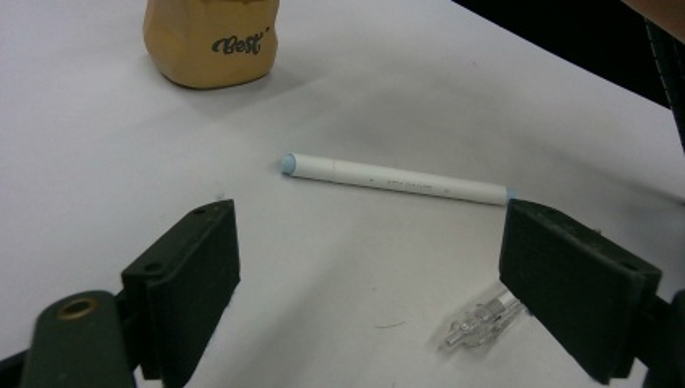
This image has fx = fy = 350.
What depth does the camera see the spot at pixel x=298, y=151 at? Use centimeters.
~21.1 centimeters
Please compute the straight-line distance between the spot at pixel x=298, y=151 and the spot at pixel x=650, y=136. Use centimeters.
~37.6 centimeters
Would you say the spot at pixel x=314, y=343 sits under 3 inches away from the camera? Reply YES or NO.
NO
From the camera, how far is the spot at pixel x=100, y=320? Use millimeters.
~56 millimeters
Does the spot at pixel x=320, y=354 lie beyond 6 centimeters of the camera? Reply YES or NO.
YES
